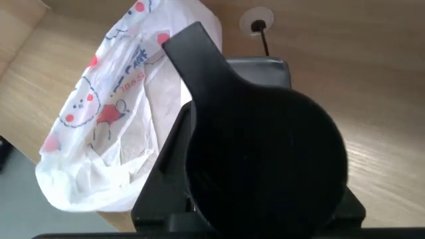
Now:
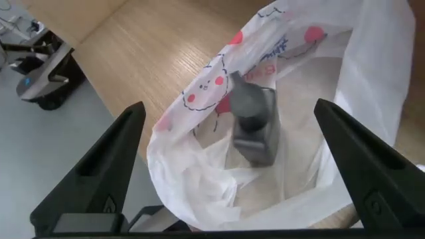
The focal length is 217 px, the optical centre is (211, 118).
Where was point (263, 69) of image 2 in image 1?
[136, 77]
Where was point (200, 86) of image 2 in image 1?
[74, 106]
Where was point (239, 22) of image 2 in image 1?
hidden
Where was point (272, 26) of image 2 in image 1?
[123, 43]
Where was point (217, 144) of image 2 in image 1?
[112, 148]
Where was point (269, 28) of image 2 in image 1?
[121, 45]
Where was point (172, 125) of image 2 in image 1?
[61, 144]
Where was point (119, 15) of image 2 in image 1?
[14, 65]
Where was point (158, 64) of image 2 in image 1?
[56, 98]
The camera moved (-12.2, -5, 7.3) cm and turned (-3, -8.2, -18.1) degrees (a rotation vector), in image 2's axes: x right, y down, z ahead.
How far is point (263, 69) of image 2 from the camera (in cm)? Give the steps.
Same point in image 1: (136, 77)
Lens distortion: small
Without the rotation = (136, 77) rotated by (3, 8.2, 18.1) degrees = (186, 51)
Disparity in x = 186 - 263 = -77 px
Pixels from centre = 186 - 211 = -25 px
Depth = (focal length * move right - pixels from centre * move ahead) / disparity = (217 * (-12.2) - (-25) * 7.3) / (-77) = (-2647.4 - (-182.5)) / (-77) = -2464.9 / (-77) = 32.0 cm
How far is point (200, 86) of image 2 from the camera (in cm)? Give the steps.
Same point in image 1: (74, 106)
Lens distortion: small
Without the rotation = (74, 106) rotated by (3, 8.2, 18.1) degrees = (124, 61)
Disparity in x = 124 - 200 = -76 px
Pixels from centre = 124 - 211 = -87 px
Depth = (focal length * move right - pixels from centre * move ahead) / disparity = (217 * (-12.2) - (-87) * 7.3) / (-76) = (-2647.4 - (-635.1)) / (-76) = -2012.3 / (-76) = 26.5 cm
